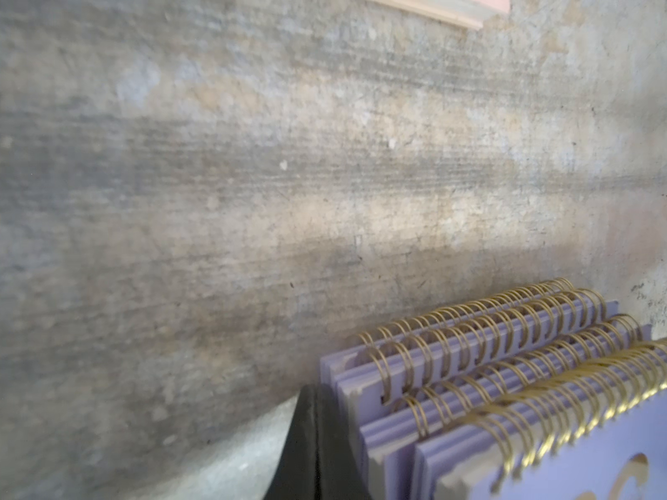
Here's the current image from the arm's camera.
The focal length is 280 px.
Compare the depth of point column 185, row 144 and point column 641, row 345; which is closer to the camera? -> point column 185, row 144
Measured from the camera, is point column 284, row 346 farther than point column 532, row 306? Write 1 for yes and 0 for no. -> 0
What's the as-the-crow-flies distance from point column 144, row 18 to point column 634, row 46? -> 27.6 centimetres
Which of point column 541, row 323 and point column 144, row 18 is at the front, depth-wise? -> point column 144, row 18
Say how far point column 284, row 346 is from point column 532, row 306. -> 11.5 centimetres
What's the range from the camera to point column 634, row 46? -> 18.7 centimetres
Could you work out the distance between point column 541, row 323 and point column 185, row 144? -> 15.1 centimetres
